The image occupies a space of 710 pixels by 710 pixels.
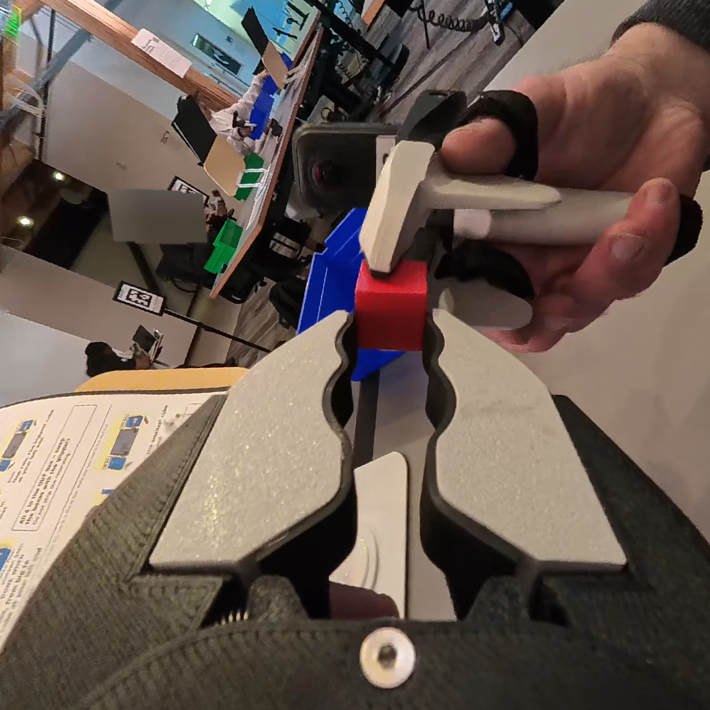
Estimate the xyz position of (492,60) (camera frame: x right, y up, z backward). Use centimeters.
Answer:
(75.2, 157.6, -227.5)

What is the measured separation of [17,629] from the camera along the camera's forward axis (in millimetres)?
59

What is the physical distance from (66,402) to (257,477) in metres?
0.515

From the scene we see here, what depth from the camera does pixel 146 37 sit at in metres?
3.981

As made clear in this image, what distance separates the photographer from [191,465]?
8.0cm

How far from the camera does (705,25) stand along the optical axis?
172 mm

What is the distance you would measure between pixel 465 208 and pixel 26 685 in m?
0.139

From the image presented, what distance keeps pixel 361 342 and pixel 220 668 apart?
0.093 meters

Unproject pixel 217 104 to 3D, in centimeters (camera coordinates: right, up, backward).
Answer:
(-125.3, 235.4, -424.4)

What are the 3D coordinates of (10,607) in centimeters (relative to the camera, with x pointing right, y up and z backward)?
(-27.7, -20.6, -38.8)

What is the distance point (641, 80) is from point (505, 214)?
3.28 inches

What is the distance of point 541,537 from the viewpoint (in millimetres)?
63

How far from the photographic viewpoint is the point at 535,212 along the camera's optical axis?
0.177 meters

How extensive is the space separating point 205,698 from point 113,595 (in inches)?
0.87

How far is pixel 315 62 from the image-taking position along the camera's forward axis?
3515 mm

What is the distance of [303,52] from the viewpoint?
389.3 centimetres

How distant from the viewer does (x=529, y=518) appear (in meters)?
0.066
